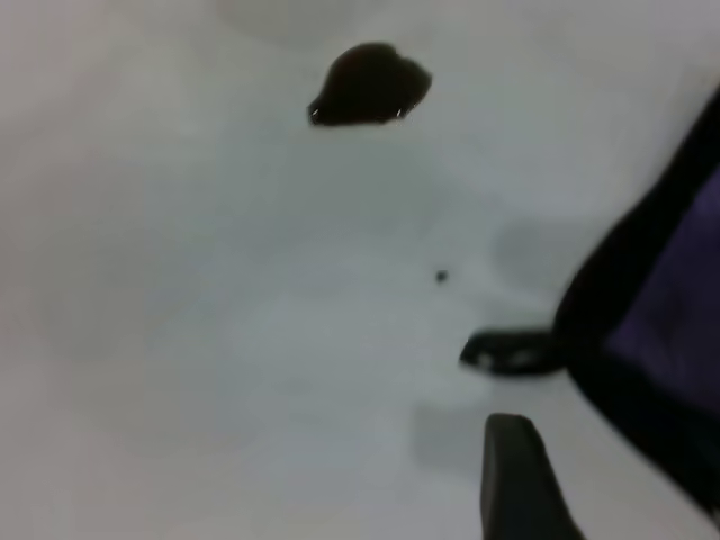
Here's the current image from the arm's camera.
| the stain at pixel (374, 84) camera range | 27.8 cm. |
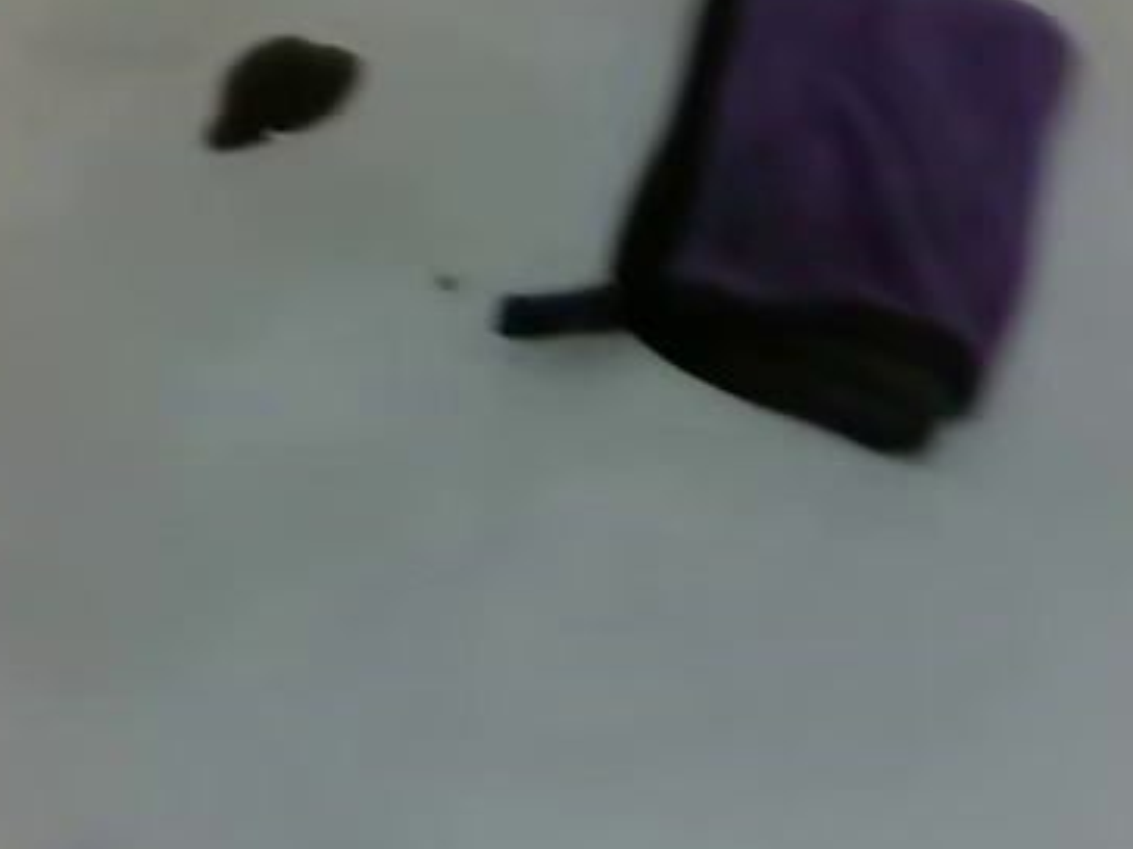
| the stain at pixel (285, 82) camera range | 54.3 cm. |
